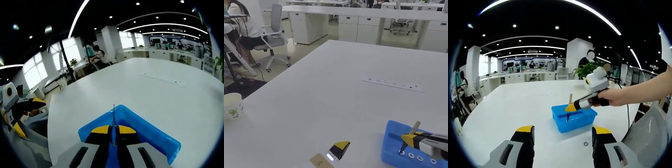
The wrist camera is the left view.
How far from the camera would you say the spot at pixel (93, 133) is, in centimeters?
7
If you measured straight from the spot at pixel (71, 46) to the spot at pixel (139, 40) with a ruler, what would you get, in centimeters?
518
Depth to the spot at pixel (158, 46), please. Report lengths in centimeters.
380
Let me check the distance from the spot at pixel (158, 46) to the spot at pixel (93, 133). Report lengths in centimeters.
578
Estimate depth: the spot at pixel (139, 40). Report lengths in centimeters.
490
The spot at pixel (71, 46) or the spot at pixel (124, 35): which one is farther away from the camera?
spot at pixel (124, 35)
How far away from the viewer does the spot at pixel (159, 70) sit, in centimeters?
45
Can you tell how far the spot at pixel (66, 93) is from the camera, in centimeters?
44
